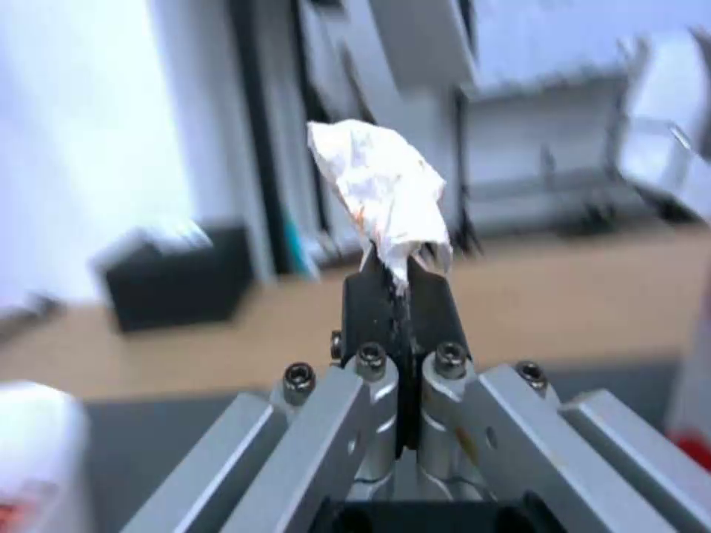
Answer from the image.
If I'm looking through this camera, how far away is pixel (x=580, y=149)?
2.646 m
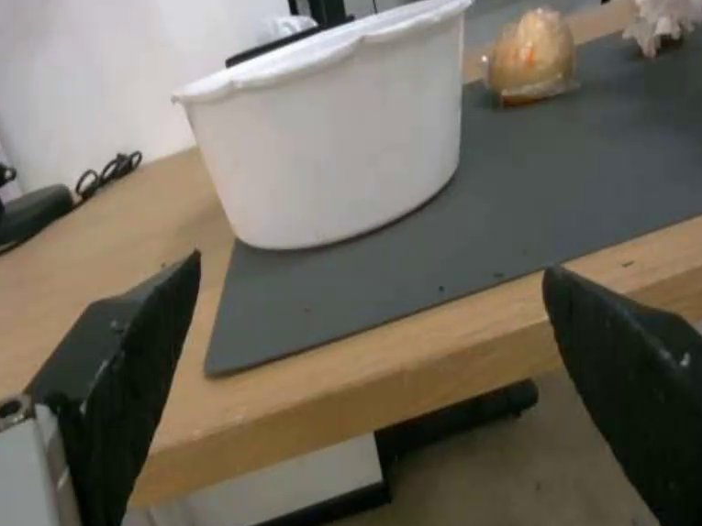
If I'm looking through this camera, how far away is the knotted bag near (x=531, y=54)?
0.416 m
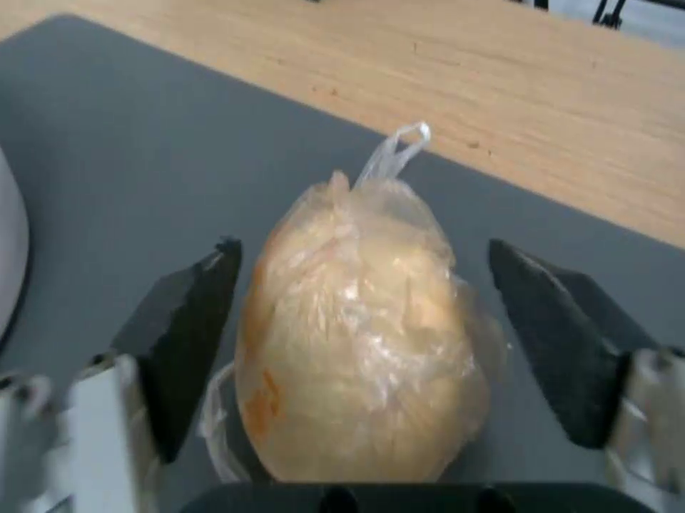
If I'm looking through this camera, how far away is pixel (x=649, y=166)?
0.232 m
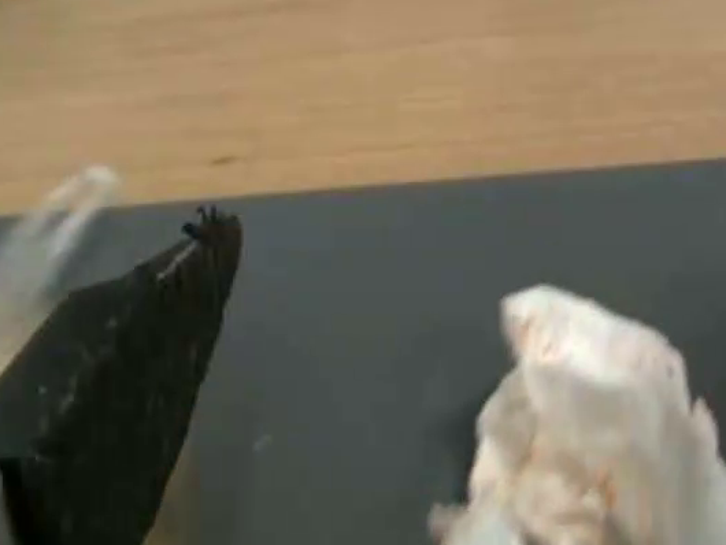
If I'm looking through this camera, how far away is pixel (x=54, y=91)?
0.324 m
